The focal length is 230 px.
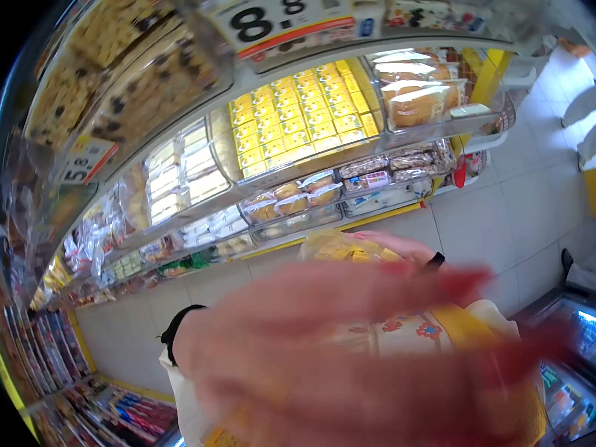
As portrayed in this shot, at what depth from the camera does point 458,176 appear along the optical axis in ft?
2.065

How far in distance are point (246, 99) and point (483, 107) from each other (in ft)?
1.419

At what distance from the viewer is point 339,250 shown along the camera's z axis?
37.4 cm

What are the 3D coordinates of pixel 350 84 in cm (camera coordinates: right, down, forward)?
(8.0, -22.9, 31.6)

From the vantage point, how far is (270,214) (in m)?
0.560

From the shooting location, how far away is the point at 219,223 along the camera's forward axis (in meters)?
0.601

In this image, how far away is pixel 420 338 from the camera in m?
0.201

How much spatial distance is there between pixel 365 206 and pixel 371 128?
48.9 centimetres

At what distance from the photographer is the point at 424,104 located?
23.9 centimetres

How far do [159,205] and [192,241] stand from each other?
245mm

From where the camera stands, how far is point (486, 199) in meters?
1.088

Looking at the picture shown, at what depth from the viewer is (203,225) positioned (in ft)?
2.025

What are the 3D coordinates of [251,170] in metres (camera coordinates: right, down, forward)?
(-0.077, -0.087, 0.361)

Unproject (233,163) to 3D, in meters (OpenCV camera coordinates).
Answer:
(-0.108, -0.101, 0.365)

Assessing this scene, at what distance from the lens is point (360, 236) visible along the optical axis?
0.413 m
